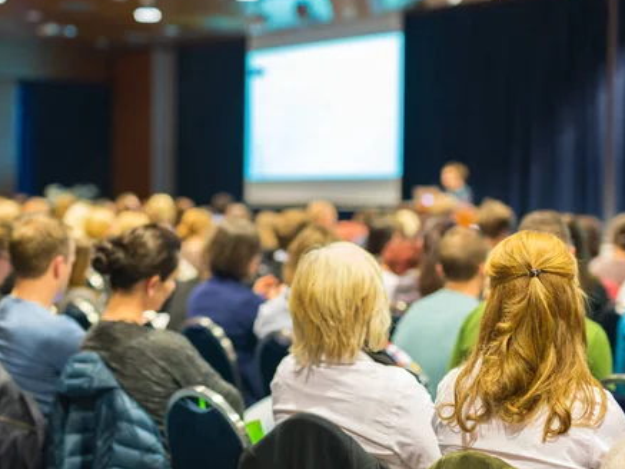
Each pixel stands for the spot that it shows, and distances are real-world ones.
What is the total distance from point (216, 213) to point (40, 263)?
8.01 m

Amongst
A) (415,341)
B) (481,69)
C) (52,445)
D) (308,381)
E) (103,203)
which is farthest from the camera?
(481,69)

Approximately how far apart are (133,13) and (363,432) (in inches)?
496

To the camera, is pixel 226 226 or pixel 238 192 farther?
pixel 238 192

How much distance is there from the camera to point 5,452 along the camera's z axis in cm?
306

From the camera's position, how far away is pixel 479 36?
13.9 meters

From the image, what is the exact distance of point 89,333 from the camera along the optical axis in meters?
3.07

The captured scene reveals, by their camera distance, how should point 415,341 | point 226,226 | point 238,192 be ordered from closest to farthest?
point 415,341, point 226,226, point 238,192

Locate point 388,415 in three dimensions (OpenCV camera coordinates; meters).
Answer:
(0.17, 0.41, 2.46)

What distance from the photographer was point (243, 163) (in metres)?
17.4

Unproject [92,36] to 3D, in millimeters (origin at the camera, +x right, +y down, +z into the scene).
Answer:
(-3461, -3114, 16864)

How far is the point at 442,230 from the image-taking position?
205 inches

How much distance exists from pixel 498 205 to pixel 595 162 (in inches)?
289

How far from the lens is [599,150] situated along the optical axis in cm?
1253

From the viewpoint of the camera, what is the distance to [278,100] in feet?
50.6

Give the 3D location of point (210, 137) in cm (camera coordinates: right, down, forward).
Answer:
(-167, -159, 1774)

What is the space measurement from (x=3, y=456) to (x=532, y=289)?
5.57ft

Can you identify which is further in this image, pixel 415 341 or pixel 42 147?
pixel 42 147

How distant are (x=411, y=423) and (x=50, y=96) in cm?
1799

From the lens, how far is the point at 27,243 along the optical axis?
3.47 metres

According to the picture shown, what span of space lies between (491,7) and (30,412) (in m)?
11.6

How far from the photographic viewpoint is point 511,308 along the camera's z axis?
215 cm
